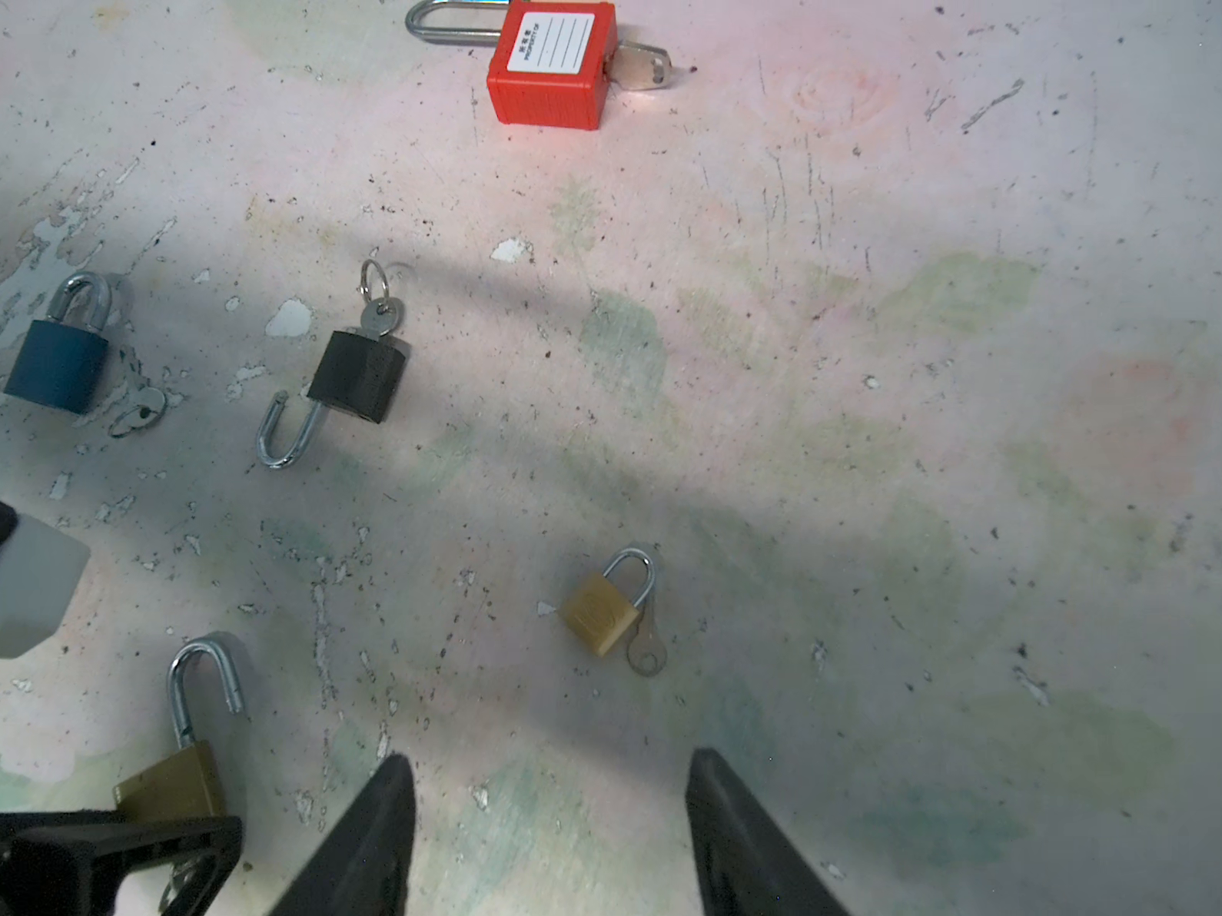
Query: After rotating the image a quarter turn to the right, would the black padlock at [360, 370] sit below or above the blue padlock at [63, 353]?
Result: below
Query: If the wrist camera were aimed at the brass padlock at [601, 612], which way should it pan to aim at the black padlock at [360, 370], right or left?
Result: left
Query: Which way, rightward or leftward in the camera's view, must the blue padlock at [63, 353] be slid to knock into the brass padlock at [601, 612]?
Result: rightward
